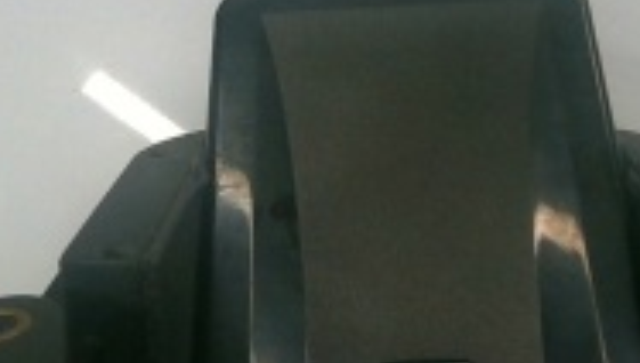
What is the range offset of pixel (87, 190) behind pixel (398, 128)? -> Roughly 3.3 centimeters
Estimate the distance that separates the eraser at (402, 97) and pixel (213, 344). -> Roughly 3.6 centimeters
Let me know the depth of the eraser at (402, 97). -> Roughly 8.9 centimeters
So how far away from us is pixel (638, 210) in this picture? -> Roughly 8.4 centimeters
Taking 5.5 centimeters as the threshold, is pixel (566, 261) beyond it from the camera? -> Yes
